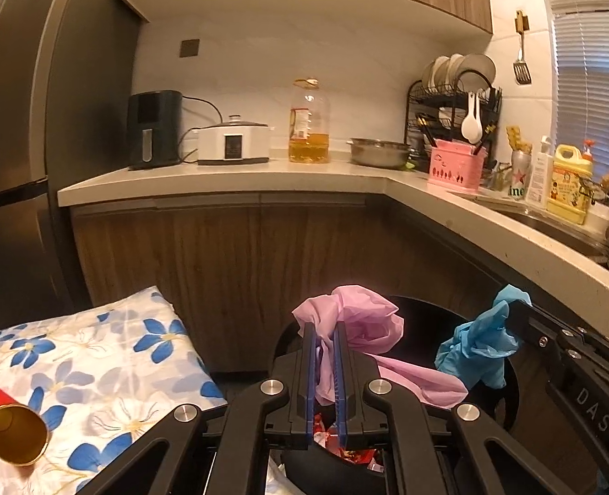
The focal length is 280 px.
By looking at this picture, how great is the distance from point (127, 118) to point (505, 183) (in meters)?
1.46

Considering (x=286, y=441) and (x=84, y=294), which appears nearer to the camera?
(x=286, y=441)

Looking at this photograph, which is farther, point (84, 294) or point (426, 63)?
point (426, 63)

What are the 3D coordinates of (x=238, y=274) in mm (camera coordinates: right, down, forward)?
(-193, 77, 807)

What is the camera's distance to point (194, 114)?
3.578ft

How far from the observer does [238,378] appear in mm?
971

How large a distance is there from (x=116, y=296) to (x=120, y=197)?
0.33 metres

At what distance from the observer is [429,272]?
0.58 meters

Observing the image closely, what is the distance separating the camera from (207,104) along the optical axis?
42.55 inches

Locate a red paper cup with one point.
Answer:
(11,427)

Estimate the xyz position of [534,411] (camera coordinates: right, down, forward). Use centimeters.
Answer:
(32.3, 22.9, 24.8)

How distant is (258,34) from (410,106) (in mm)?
807

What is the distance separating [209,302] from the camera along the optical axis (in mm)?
825

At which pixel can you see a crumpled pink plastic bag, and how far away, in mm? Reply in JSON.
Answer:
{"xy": [359, 319], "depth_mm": 127}

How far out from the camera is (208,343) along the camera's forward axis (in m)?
0.88

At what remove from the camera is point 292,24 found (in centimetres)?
101.0

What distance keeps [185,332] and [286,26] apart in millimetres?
1305

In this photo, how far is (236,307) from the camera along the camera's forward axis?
0.85 metres
